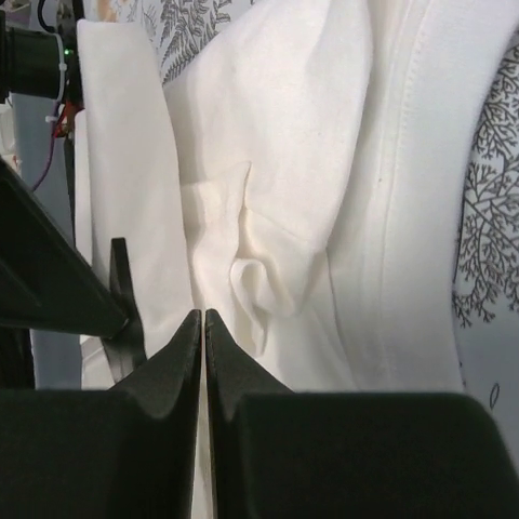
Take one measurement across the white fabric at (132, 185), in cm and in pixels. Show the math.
Physical size ≈ 4.0 cm
Opposite edges: (89, 191), (178, 180)
Size in the image = √((178 - 89)² + (191 - 180)²) = 90 px
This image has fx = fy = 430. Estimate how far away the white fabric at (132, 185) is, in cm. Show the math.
Distance = focal length · physical size / size in the image = 430 · 4.0 / 90 = 19.1 cm
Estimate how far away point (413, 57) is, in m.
0.121
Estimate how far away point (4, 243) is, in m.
0.164
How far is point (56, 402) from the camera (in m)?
0.033
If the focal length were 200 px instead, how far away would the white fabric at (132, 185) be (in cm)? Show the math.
Distance = focal length · physical size / size in the image = 200 · 4.0 / 90 = 8.9 cm
